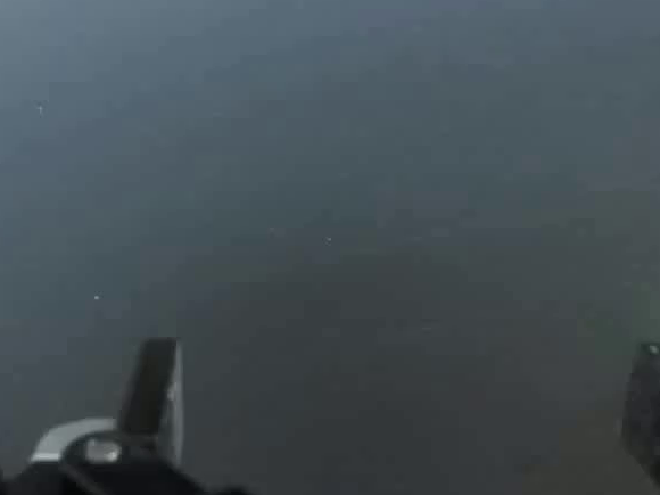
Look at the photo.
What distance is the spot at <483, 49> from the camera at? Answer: The spot at <483, 49> sits about 0.453 m away.
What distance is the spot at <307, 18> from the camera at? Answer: The spot at <307, 18> sits about 0.438 m away.
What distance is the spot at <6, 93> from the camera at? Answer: The spot at <6, 93> sits about 0.434 m away.
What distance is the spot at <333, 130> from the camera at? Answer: The spot at <333, 130> sits about 0.460 m away.
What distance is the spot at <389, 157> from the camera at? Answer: The spot at <389, 157> sits about 0.468 m away.
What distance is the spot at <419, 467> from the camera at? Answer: The spot at <419, 467> sits about 0.543 m away.
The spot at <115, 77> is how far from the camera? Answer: Roughly 0.438 m from the viewpoint.
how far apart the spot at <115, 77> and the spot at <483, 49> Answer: roughly 0.195 m
